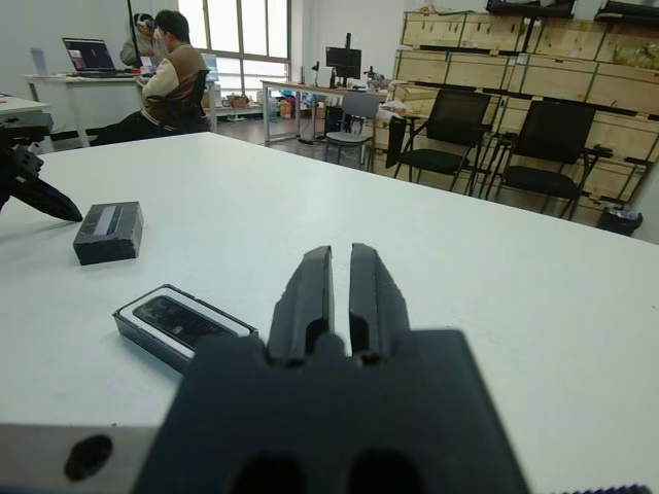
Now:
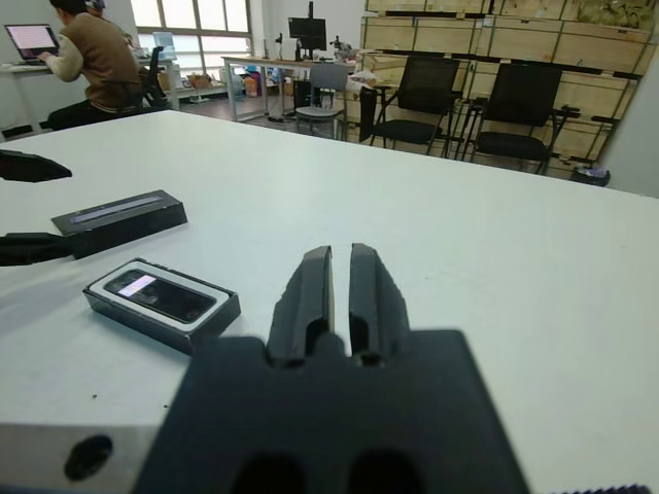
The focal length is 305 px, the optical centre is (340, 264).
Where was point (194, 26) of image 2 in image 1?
[237, 50]
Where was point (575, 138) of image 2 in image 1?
[606, 178]
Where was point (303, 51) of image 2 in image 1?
[337, 79]
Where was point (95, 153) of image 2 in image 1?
[136, 171]
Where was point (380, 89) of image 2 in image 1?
[409, 118]
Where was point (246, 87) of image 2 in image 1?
[281, 110]
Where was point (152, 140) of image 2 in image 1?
[190, 161]
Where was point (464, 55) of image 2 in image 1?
[496, 90]
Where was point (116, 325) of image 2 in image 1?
[141, 351]
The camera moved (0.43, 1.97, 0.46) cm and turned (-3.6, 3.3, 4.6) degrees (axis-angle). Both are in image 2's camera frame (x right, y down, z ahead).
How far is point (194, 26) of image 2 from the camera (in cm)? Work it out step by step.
In image 1: (237, 50)
Lens distortion: small
With the camera's turn undone = (237, 50) rotated by (3.6, -3.3, -4.6) degrees = (192, 25)
Disparity in x = 192 - 194 = -2 px, too small to triangulate
Depth by eye ~ 387.6 cm
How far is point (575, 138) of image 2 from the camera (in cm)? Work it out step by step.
In image 1: (606, 178)
Lens distortion: small
With the camera's turn undone = (606, 178) rotated by (3.6, -3.3, -4.6) degrees = (574, 141)
Disparity in y = 141 - 138 = 3 px, too small to triangulate
Depth by eye ~ 223.2 cm
